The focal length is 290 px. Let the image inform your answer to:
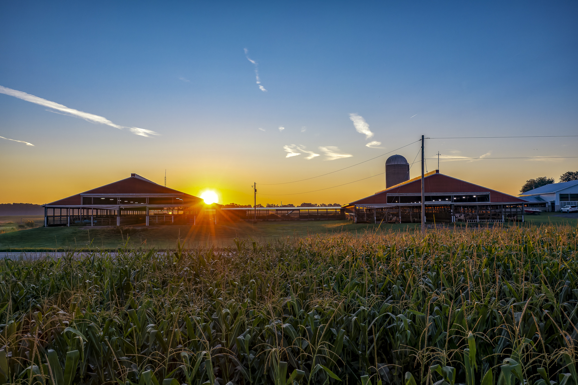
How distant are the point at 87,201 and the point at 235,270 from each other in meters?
43.4

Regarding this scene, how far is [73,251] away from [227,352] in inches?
245

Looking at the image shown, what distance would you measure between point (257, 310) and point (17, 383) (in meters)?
2.10

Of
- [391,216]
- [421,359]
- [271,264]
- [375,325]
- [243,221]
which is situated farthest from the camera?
[243,221]

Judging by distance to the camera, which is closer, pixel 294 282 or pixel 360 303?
pixel 360 303

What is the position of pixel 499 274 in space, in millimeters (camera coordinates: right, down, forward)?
(3658, 1418, 5059)

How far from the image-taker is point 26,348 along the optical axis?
2.91 metres

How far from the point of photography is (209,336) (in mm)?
2963

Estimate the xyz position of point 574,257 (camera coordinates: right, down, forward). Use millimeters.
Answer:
(5463, 1241, 5562)

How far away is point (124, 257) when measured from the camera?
6.76m

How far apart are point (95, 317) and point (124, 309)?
30cm

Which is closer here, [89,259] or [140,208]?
[89,259]

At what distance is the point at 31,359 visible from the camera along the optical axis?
9.12ft

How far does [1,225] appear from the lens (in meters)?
51.8

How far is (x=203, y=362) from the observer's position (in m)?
2.72

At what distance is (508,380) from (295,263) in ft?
14.7

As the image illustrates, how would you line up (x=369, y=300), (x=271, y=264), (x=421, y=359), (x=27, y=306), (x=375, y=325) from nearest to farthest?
(x=421, y=359) < (x=375, y=325) < (x=369, y=300) < (x=27, y=306) < (x=271, y=264)

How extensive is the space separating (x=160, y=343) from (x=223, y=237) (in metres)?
24.6

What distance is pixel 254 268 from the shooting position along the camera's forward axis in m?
5.83

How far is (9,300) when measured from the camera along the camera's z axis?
12.6 feet

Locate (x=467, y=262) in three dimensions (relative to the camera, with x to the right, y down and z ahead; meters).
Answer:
(3.32, 1.31, 5.43)

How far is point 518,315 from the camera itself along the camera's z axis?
2984 mm

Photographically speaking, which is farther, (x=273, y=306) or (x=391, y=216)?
(x=391, y=216)
